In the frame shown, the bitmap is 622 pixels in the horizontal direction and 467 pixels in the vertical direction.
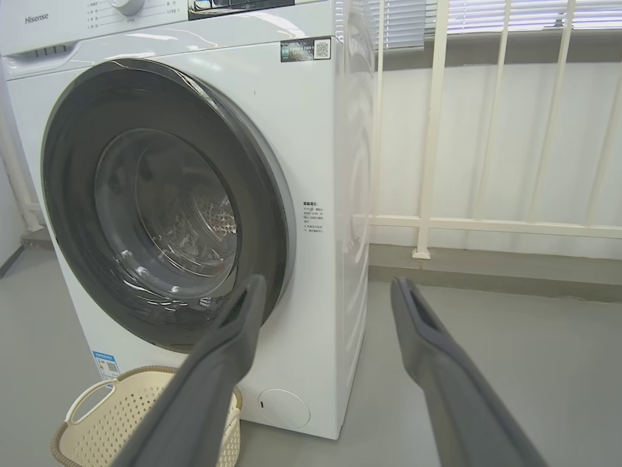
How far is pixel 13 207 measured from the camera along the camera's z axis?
1542 millimetres

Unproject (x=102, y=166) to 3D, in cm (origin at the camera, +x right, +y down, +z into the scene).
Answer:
(-35.2, -11.3, 53.4)

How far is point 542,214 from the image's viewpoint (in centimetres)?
109.3

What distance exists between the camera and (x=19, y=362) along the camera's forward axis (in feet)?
2.81

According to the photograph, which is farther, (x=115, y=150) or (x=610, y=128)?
(x=610, y=128)

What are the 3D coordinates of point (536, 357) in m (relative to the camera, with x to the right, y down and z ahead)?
(0.579, 0.319, 0.792)

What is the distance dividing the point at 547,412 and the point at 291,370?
0.55 m

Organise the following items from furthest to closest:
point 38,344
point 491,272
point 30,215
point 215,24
1. point 30,215
2. point 491,272
3. point 38,344
4. point 215,24

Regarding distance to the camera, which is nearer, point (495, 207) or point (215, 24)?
point (215, 24)

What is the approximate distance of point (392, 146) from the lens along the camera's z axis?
1.13 meters

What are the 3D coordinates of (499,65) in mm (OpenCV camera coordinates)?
(598, -535, 979)

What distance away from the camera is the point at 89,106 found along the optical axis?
46.3 centimetres

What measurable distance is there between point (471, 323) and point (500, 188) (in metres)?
0.50

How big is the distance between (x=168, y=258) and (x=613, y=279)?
135.7cm

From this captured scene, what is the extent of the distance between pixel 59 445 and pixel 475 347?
907mm

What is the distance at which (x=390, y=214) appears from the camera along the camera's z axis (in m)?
1.20

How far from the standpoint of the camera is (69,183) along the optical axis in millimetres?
533

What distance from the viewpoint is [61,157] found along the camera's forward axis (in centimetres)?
51.2

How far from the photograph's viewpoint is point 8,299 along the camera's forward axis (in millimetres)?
1185

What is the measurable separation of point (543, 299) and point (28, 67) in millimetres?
1467

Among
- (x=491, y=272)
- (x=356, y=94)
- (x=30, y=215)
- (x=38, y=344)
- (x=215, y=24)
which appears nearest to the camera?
(x=215, y=24)

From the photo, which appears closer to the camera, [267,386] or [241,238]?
[241,238]

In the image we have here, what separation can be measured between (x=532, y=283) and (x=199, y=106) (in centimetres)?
120.3
